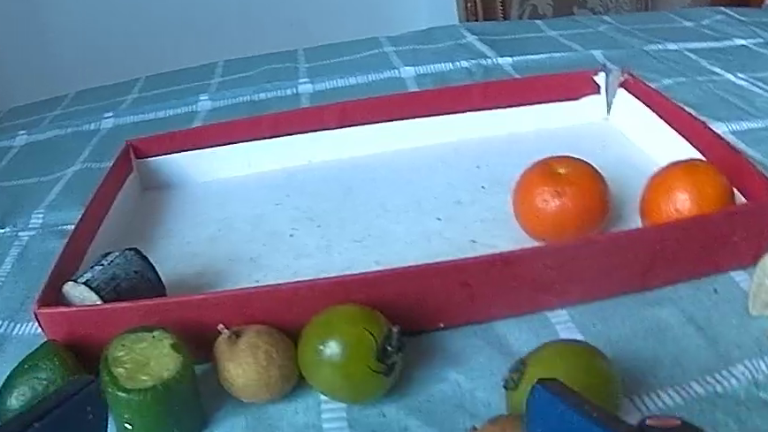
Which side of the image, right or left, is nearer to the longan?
left
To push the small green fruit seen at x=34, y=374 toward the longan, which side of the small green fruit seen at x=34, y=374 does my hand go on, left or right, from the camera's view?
left
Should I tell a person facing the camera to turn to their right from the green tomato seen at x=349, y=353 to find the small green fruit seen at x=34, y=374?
yes
